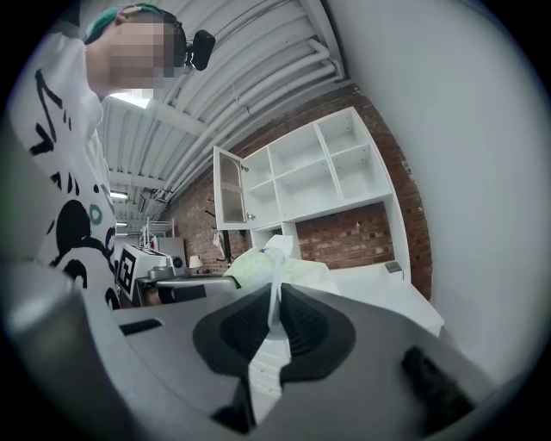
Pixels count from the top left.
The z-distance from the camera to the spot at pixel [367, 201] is 68.4 cm.
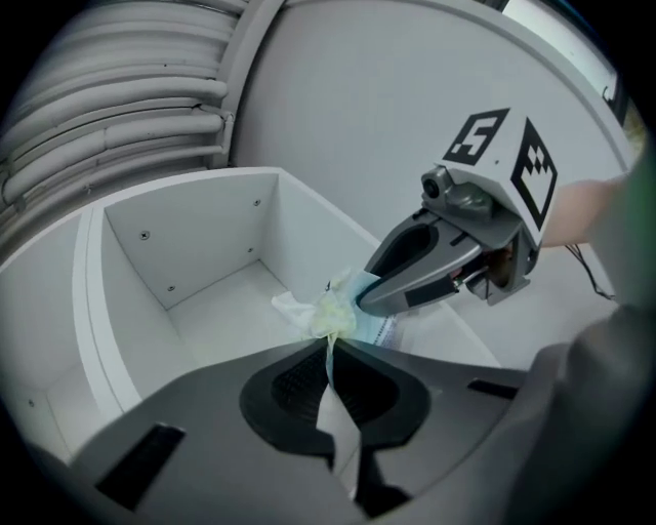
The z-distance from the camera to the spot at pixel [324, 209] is 23.8 cm.
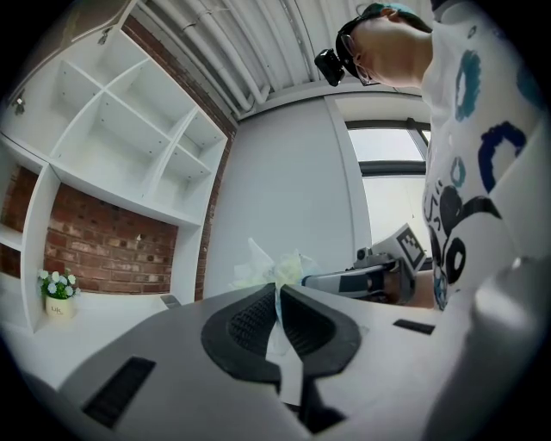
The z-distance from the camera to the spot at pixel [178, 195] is 72.3 cm.
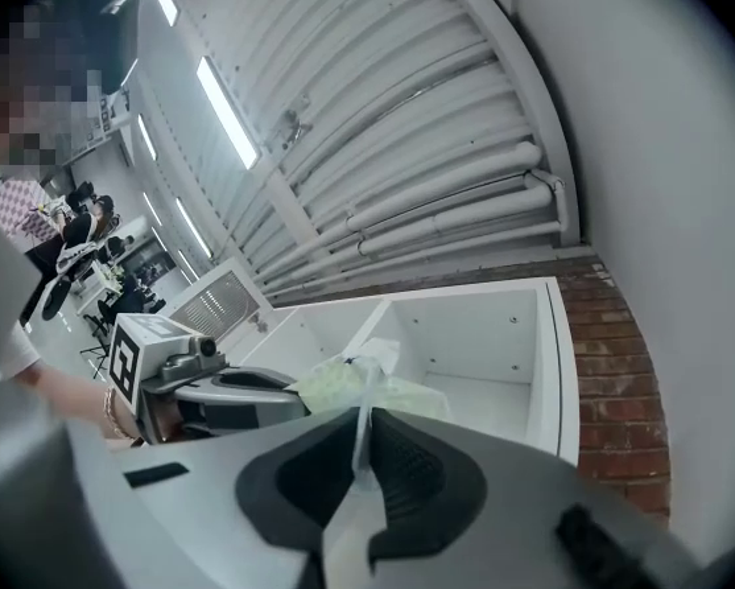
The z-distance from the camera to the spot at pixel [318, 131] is 124.0 cm.
